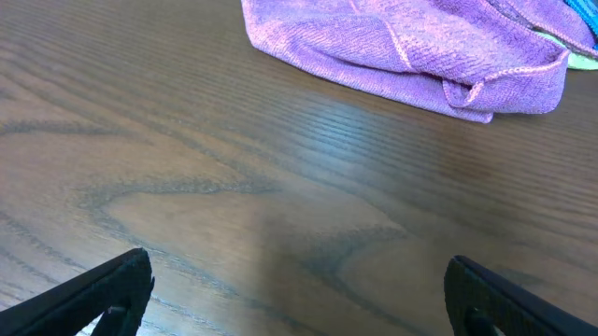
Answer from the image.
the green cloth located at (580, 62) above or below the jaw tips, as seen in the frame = above
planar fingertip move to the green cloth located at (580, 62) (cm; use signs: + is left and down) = -22.3, -4.8
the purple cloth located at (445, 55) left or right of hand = right
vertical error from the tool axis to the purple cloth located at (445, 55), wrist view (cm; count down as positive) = -5.6
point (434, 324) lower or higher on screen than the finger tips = lower
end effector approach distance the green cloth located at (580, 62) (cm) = 18.0
